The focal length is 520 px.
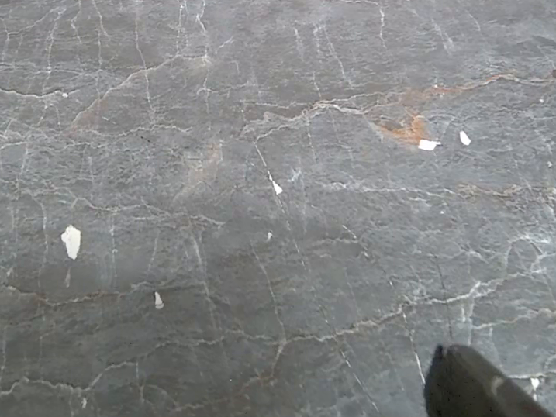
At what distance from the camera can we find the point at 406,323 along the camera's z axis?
17.6 cm

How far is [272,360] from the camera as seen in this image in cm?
16.5

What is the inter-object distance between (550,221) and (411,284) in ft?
0.179

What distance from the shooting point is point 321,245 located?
7.15 inches

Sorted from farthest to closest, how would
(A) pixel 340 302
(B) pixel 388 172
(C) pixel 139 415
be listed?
(B) pixel 388 172
(A) pixel 340 302
(C) pixel 139 415

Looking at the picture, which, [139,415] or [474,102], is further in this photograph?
[474,102]

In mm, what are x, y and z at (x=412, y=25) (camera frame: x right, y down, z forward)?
(57, -75, 229)

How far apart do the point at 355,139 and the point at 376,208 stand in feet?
0.085

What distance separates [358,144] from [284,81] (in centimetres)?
3.7

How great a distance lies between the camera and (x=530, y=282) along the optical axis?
0.187 metres

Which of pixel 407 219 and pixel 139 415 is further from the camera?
pixel 407 219

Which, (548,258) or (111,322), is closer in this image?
(111,322)

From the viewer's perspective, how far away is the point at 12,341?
15.4 centimetres

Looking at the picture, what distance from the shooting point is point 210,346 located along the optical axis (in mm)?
163

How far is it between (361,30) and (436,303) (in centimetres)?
10.7

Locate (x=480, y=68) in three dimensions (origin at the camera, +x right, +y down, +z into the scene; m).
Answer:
(0.080, -0.055, 0.223)

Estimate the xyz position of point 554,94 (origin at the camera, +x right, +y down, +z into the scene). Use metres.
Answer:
(0.105, -0.044, 0.222)

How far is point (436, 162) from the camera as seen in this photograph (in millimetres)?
201

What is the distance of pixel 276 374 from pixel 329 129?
8.3 centimetres

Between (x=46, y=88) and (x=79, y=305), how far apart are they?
3.27 inches

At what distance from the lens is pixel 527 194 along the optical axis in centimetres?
20.0

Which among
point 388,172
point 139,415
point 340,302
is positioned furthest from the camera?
point 388,172

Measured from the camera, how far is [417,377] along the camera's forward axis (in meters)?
0.170
